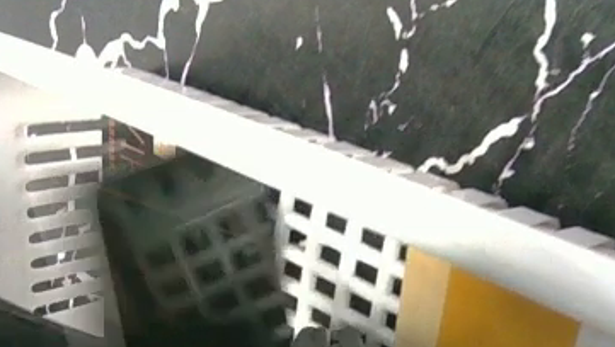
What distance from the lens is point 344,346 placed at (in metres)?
0.13

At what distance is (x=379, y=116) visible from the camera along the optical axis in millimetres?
143

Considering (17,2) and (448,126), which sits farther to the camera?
(17,2)

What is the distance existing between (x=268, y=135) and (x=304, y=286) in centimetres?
4.9

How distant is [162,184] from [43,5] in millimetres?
109

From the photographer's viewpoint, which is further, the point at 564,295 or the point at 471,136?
the point at 471,136

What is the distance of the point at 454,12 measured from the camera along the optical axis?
0.13 metres

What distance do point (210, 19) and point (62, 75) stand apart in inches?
1.54

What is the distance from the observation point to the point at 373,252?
0.443 ft

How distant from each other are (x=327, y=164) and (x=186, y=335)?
2.18 inches

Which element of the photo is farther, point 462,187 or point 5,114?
point 5,114

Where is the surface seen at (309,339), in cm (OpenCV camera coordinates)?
(0.0, 3.0, 13.2)

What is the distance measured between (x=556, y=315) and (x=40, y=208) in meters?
0.14

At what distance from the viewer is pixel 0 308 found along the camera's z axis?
0.13m

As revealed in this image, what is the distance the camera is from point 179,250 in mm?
139

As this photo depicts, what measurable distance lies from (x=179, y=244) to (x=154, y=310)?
13 millimetres

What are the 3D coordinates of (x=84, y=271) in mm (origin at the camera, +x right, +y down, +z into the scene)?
(-62, 28, 207)

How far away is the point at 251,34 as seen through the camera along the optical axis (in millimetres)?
165

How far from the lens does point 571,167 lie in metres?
0.12

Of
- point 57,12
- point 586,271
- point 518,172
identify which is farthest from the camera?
point 57,12

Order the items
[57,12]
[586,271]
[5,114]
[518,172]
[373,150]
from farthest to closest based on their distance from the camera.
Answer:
[57,12]
[5,114]
[373,150]
[518,172]
[586,271]

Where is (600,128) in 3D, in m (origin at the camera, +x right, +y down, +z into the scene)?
(0.045, -0.007, 0.113)

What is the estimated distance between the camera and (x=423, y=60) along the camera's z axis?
134 millimetres
